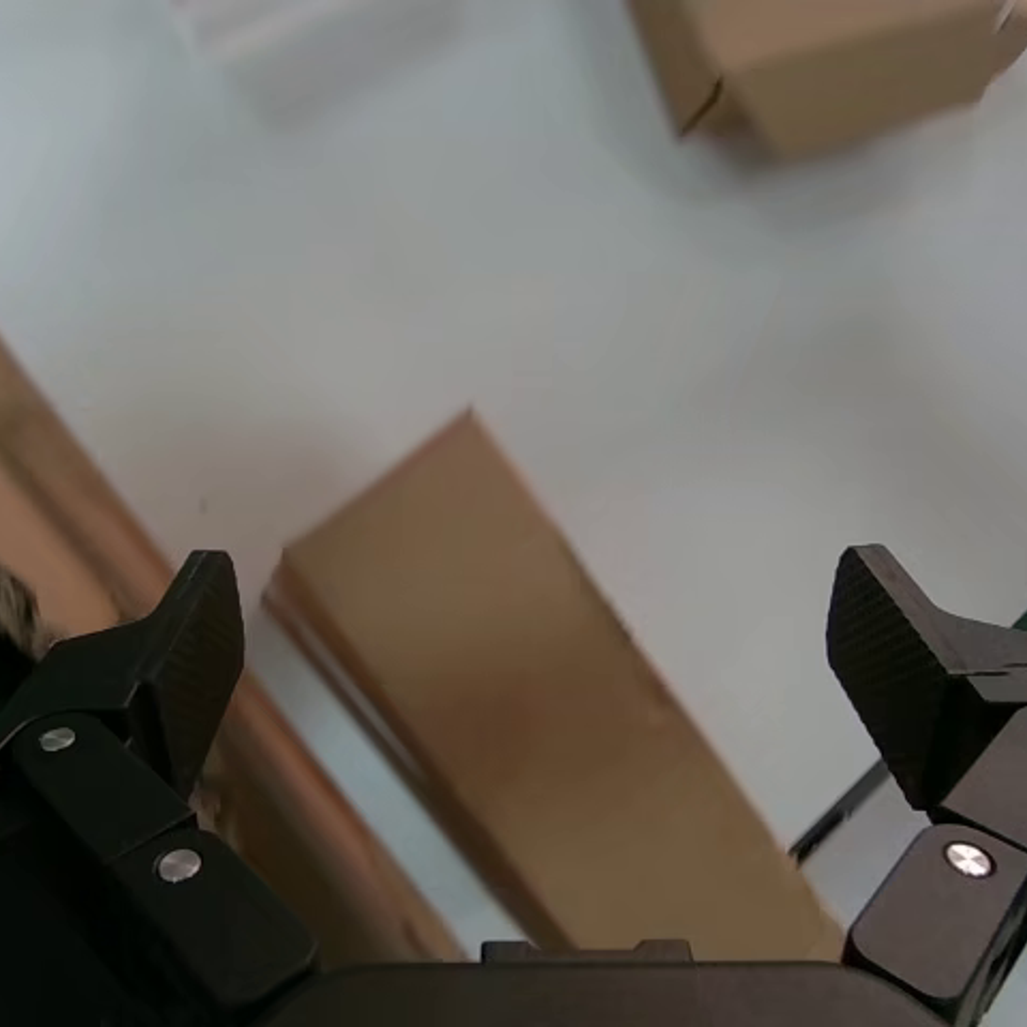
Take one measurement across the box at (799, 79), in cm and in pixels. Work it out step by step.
Real span ≈ 18.2 cm
Edge pixels: (657, 79), (991, 79)
Span in the image = 991 − 657 = 334 px
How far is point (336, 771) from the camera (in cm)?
41.8
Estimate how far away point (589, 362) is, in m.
0.467
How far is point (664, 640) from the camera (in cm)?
45.7
